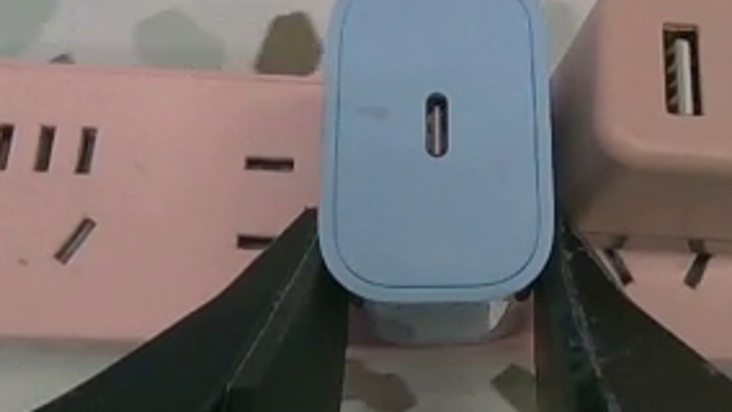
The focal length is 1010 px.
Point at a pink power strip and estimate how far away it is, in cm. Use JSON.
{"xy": [19, 199], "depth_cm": 15.5}
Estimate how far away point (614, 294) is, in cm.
10.9
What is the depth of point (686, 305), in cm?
16.0
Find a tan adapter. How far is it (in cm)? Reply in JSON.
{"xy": [722, 117], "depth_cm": 12.3}
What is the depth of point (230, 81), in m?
0.165
